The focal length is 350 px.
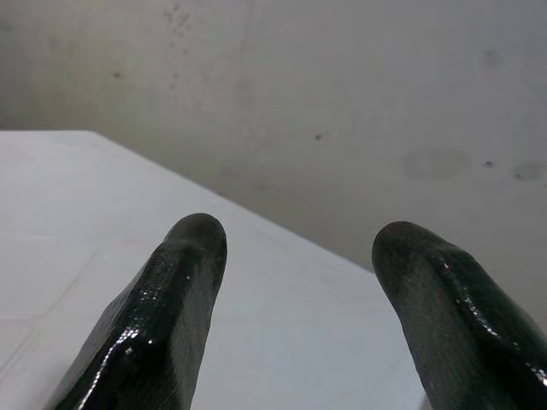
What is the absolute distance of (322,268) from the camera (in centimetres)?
41.6

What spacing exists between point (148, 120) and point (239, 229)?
0.50 metres

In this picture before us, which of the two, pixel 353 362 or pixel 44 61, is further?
pixel 44 61

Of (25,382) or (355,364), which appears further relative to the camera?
(355,364)

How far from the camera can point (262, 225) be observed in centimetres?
49.6

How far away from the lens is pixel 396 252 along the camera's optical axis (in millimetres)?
92

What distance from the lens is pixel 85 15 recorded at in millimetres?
851

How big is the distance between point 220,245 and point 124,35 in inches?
35.12

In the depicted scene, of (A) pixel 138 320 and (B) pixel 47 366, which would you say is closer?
(A) pixel 138 320

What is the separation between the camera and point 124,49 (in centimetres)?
81.7

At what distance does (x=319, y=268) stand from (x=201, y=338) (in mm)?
346

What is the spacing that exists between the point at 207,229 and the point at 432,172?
446 millimetres

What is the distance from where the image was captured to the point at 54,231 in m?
0.39

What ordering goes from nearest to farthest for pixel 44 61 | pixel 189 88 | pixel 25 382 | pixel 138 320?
pixel 138 320 < pixel 25 382 < pixel 189 88 < pixel 44 61

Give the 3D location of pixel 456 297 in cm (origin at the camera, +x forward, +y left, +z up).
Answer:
(6.5, -3.3, -1.7)

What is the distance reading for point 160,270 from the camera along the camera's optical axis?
68mm

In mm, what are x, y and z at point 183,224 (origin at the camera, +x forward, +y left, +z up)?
(95, 26, -5)

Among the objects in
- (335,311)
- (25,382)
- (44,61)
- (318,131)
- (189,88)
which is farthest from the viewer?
(44,61)

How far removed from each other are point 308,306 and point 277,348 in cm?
7.0

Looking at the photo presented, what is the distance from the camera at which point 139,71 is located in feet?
2.66

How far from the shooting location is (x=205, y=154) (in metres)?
0.80

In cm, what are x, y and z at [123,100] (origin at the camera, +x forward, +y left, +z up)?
(84.8, 37.9, 25.7)

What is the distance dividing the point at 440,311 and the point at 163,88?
837 millimetres
